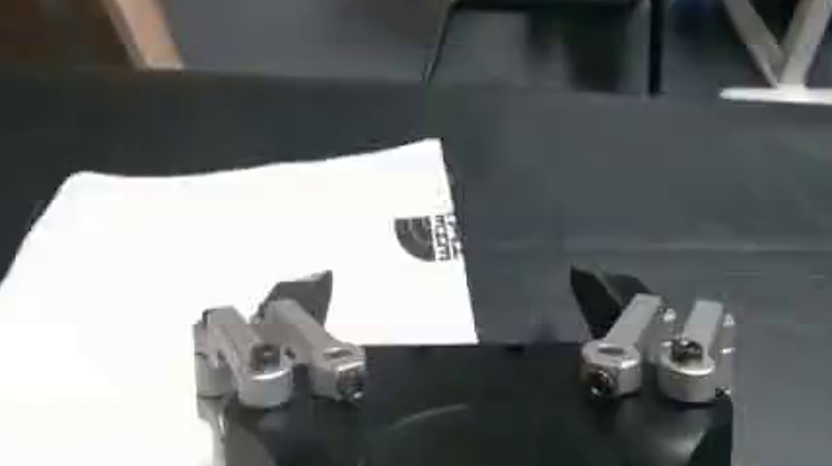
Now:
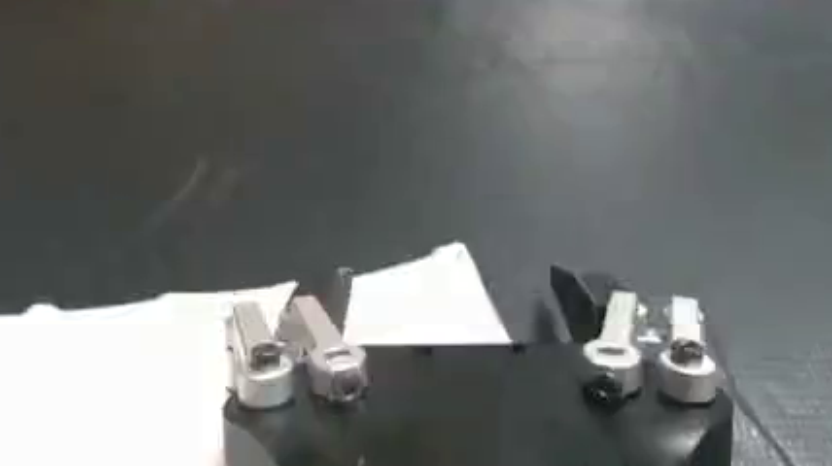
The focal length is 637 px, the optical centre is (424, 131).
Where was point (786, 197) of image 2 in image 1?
out of view
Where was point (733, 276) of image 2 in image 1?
out of view
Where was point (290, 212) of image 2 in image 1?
out of view
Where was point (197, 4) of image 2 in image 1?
[168, 117]
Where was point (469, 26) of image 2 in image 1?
[524, 175]
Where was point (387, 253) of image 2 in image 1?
out of view
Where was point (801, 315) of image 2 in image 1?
out of view
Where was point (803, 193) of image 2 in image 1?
out of view
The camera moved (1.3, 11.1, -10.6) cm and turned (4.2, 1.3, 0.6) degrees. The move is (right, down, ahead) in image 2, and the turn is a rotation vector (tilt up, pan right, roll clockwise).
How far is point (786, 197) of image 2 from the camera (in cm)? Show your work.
In image 1: out of view, so can't triangulate
Estimated depth ≈ 27.4 cm
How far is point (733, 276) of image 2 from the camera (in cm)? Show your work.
In image 1: out of view, so can't triangulate
Estimated depth ≈ 24.1 cm
